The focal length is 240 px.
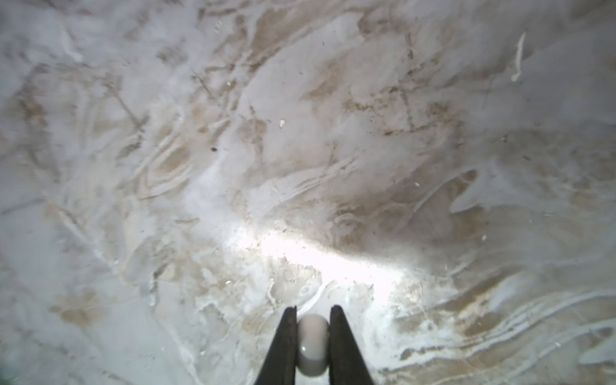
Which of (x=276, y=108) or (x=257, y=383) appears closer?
(x=257, y=383)

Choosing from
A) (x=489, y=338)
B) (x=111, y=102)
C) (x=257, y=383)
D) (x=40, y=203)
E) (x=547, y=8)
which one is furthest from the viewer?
(x=40, y=203)

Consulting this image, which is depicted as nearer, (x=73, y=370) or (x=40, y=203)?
(x=40, y=203)

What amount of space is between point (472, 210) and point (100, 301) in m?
0.26

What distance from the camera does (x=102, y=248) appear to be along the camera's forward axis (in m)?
0.18

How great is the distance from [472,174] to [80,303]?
0.28 m

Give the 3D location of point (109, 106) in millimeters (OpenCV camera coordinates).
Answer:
(-125, -52, 151)

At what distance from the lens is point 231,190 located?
14.2cm

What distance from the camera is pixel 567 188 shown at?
0.10m

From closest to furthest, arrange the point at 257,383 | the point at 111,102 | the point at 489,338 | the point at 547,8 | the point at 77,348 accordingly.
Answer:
the point at 257,383 < the point at 547,8 < the point at 489,338 < the point at 111,102 < the point at 77,348

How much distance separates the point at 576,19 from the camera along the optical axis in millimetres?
91

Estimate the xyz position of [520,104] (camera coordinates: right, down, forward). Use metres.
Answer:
(0.095, -0.037, 0.101)

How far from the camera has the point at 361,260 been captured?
0.13 m

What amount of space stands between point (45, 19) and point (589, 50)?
291 mm

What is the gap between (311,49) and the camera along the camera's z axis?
11.7cm

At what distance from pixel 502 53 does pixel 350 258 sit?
0.379ft

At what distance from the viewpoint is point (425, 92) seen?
109mm

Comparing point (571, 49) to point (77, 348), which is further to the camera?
point (77, 348)

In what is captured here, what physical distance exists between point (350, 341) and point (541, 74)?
0.13 metres

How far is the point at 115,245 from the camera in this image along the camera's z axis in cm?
17.2

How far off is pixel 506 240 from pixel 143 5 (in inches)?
8.90

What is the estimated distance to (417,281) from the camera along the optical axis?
127 mm

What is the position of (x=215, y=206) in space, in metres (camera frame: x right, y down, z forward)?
(-0.057, 0.008, 0.147)
